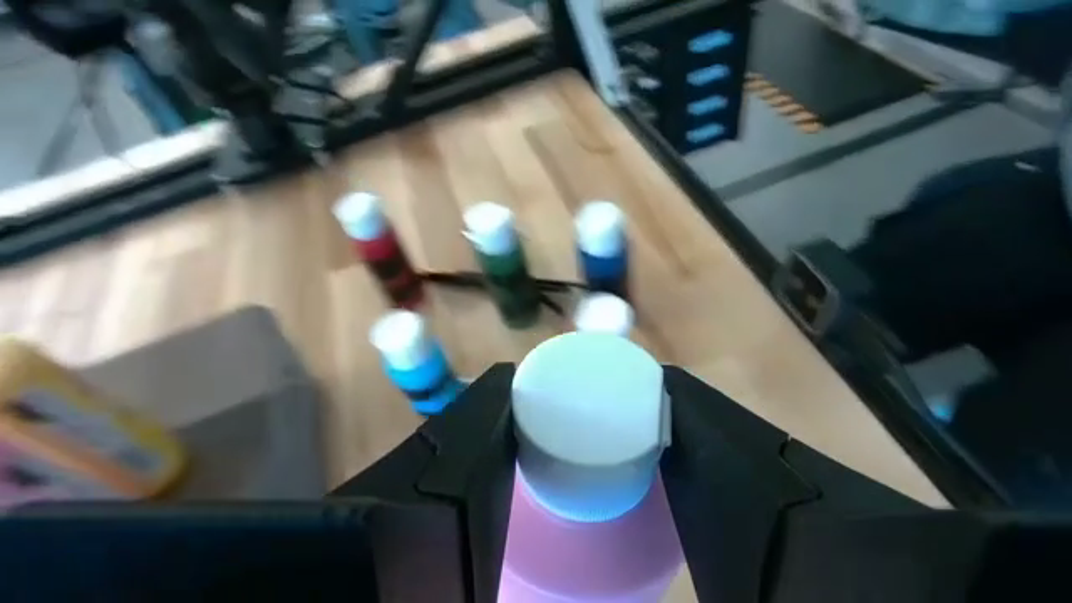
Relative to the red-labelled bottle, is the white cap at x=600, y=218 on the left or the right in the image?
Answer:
right
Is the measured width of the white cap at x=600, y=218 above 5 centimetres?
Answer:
no
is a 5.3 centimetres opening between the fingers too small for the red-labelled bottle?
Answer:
no
